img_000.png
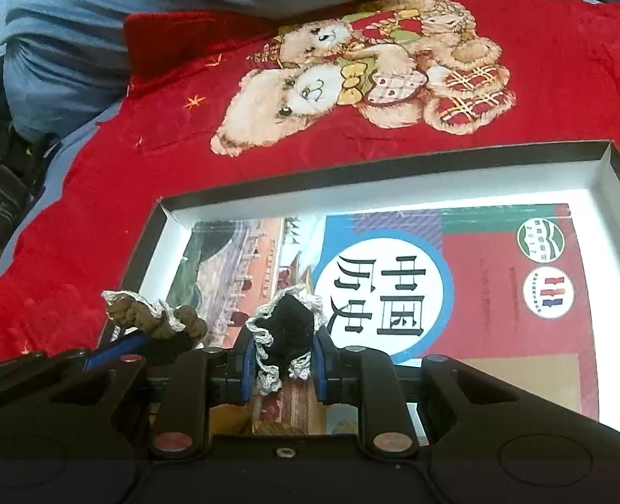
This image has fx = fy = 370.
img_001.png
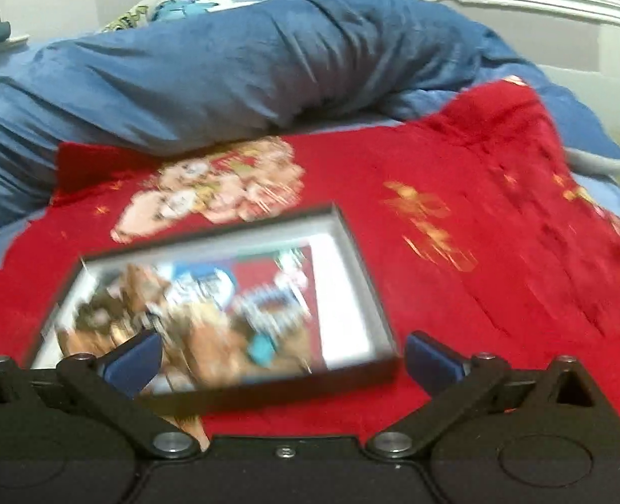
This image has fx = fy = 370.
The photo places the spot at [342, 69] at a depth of 26.3in.
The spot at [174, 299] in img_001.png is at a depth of 14.6in.
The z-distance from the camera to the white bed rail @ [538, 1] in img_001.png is 31.8in.
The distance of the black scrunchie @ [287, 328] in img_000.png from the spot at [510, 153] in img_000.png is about 6.6in.
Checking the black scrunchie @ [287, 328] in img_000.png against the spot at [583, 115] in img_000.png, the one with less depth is the black scrunchie @ [287, 328] in img_000.png.
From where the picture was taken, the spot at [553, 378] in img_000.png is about 5.8in away.
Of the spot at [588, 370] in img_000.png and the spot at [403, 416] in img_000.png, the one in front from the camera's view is the spot at [403, 416] in img_000.png.
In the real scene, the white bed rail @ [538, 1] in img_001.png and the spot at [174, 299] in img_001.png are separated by 50.2in, point to point.
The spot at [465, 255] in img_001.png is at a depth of 14.4in.
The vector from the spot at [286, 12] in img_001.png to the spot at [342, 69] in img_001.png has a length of 6.2in.
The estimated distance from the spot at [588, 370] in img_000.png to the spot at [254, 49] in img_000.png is 19.8in.
